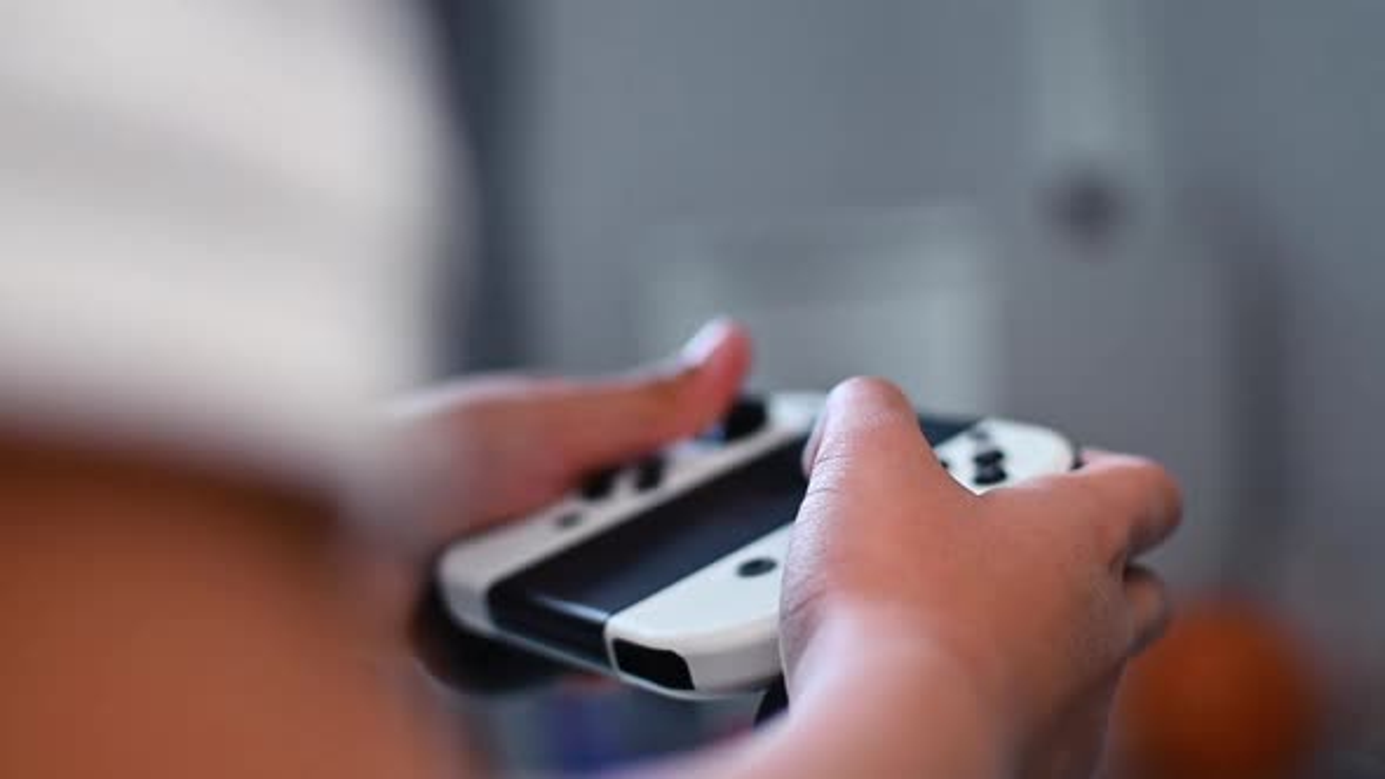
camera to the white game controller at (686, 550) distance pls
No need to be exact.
31 centimetres
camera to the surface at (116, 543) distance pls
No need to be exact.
19 centimetres
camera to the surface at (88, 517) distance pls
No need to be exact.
19 centimetres
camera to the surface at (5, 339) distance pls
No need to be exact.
19 centimetres
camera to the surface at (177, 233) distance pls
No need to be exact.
20 centimetres
